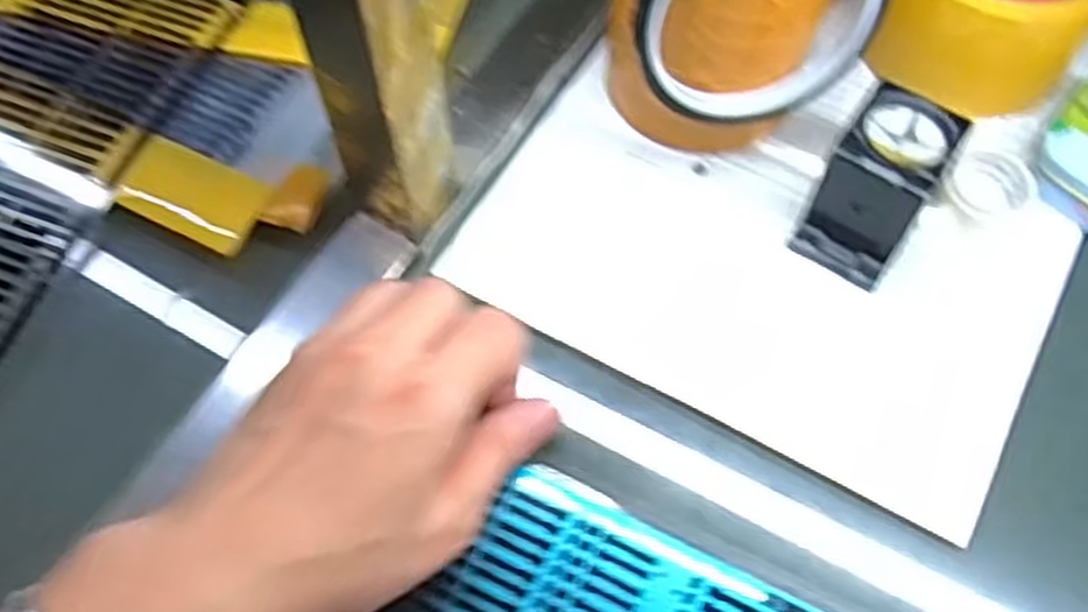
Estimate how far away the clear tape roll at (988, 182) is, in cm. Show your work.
Edge pixels: (942, 188), (1035, 188)
True size: about 3.6 cm
Size in pixels = 1035 - 942 = 93 px
Focal length: about 930 px
Distance = focal length * true size / size in pixels = 930 * 3.6 / 93 = 36.0 cm
